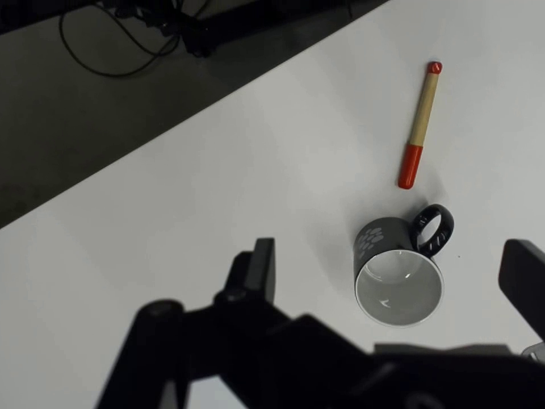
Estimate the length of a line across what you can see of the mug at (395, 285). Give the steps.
Physical size ≈ 12.2 cm
Endpoints: (389, 325), (406, 220)
Size in pixels = √((406 − 389)² + (325 − 220)²) = 106 px
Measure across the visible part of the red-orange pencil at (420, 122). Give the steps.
Physical size ≈ 13.8 cm
Endpoints: (404, 188), (435, 62)
Size in pixels = √((435 − 404)² + (188 − 62)²) = 130 px
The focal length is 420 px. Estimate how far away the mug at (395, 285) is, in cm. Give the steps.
Distance = focal length × physical size ÷ size in pixels = 420 × 12.2 ÷ 106 = 48.3 cm
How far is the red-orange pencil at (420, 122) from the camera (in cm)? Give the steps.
Distance = focal length × physical size ÷ size in pixels = 420 × 13.8 ÷ 130 = 44.6 cm
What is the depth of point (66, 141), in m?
1.400
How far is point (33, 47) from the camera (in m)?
1.332
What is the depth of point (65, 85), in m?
1.353
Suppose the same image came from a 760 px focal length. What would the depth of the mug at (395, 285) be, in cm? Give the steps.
Distance = focal length × physical size ÷ size in pixels = 760 × 12.2 ÷ 106 = 87.5 cm
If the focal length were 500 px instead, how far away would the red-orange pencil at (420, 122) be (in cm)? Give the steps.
Distance = focal length × physical size ÷ size in pixels = 500 × 13.8 ÷ 130 = 53.1 cm
